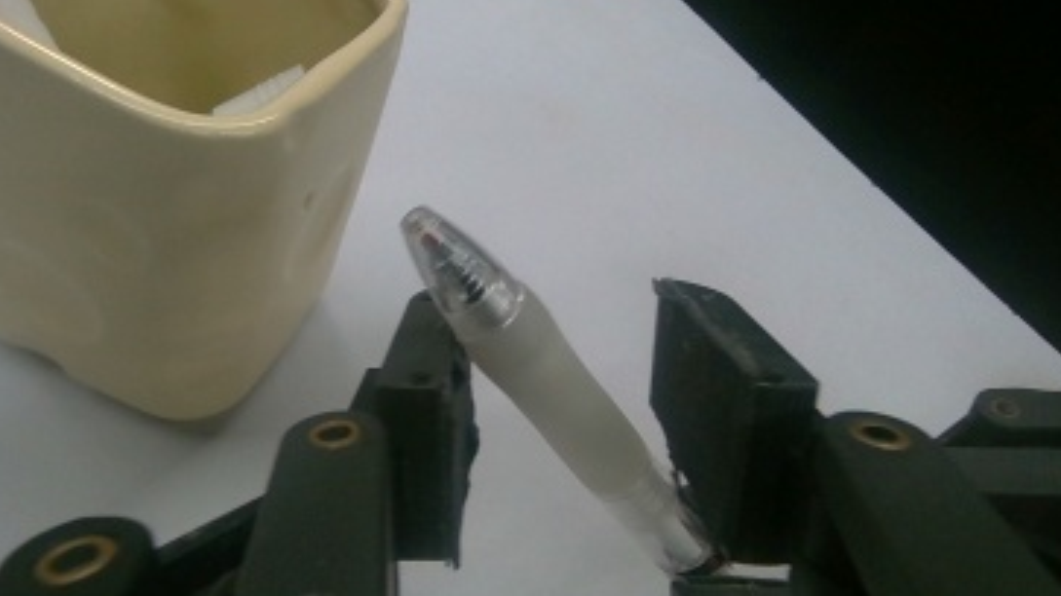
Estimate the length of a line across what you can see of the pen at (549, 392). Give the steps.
Actual size ≈ 1.0 cm
Edges: (524, 411), (583, 368)
Size in the image = sqrt((583 - 524)^2 + (411 - 368)^2) = 73 px
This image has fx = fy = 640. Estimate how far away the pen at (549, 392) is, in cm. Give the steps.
Depth = focal length * actual size / size in the image = 640 * 1.0 / 73 = 8.8 cm
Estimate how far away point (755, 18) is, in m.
1.059
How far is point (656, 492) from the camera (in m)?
0.096
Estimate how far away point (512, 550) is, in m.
0.197
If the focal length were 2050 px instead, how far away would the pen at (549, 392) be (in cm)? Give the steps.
Depth = focal length * actual size / size in the image = 2050 * 1.0 / 73 = 28.1 cm
